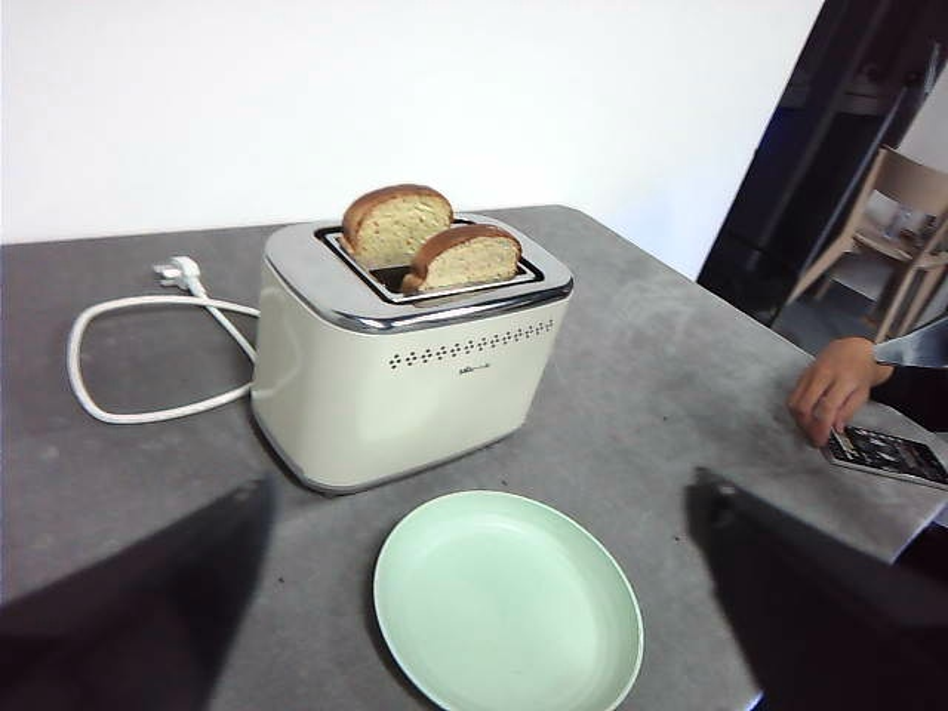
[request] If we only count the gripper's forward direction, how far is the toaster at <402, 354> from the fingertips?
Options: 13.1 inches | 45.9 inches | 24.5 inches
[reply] 13.1 inches
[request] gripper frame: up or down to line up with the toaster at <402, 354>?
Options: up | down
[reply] down
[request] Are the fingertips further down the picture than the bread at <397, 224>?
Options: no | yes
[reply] yes
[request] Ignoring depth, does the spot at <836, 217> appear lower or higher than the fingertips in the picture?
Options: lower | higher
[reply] higher
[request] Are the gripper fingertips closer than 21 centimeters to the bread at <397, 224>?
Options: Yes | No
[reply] No
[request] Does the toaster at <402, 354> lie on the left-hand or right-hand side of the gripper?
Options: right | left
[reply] left
